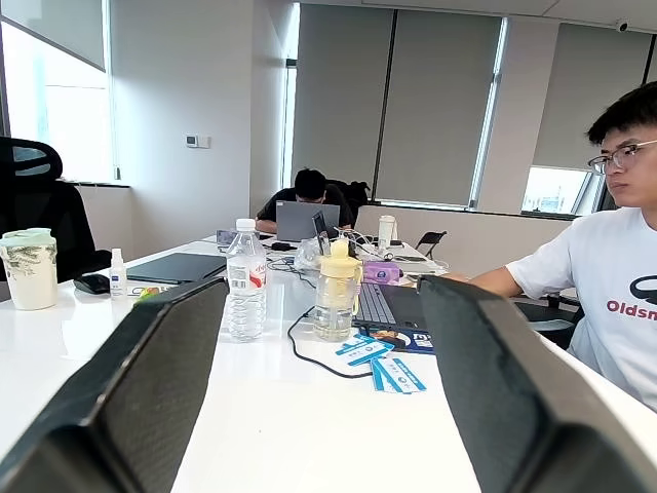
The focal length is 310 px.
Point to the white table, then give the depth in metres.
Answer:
(307, 431), 0.391 metres

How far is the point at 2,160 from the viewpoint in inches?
45.20

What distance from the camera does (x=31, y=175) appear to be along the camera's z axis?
1253 millimetres

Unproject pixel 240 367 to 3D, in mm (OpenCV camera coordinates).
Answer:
(-146, 173, 518)

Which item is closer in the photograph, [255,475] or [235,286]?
[255,475]

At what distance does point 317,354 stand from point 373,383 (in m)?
0.121

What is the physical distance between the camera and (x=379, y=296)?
947mm

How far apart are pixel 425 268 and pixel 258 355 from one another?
1080mm

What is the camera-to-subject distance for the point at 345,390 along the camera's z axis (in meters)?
0.483

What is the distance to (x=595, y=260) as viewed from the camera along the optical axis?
79.1cm

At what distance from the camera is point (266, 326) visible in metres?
0.684

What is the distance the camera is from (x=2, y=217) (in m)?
1.124

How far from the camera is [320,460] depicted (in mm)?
351

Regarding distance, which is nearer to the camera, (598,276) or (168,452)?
(168,452)

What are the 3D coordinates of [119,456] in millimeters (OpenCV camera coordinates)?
(-38, 35, 56)

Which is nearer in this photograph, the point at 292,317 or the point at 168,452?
the point at 168,452

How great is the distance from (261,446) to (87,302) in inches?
24.27

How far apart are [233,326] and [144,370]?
57.0cm
